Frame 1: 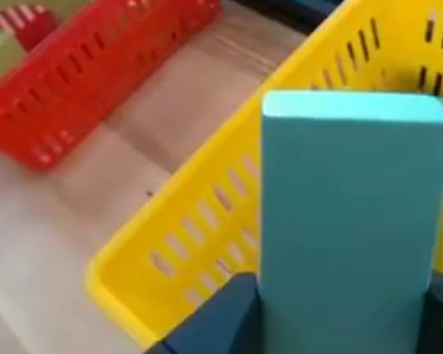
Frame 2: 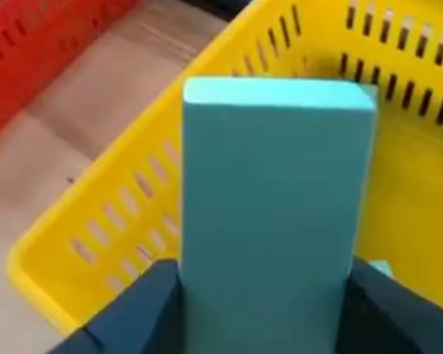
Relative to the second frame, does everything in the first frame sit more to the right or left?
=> Right
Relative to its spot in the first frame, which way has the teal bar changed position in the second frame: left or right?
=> Left
